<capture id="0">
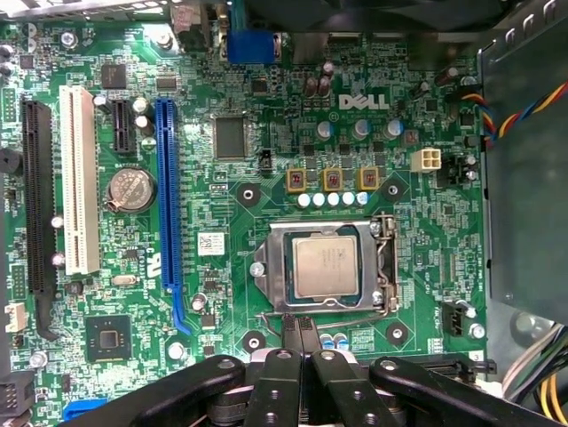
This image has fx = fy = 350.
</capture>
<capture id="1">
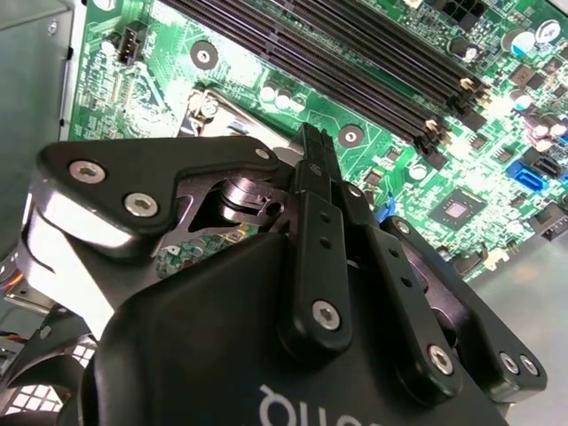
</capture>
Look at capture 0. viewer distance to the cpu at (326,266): 18 centimeters
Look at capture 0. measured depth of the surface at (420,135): 19 centimeters
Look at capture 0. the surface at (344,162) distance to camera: 18 centimeters
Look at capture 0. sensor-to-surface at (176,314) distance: 16 centimeters
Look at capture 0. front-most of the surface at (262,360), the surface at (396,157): the surface at (262,360)
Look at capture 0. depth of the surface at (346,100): 18 centimeters
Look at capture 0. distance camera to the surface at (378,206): 18 centimeters
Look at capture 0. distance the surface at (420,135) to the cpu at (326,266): 9 centimeters
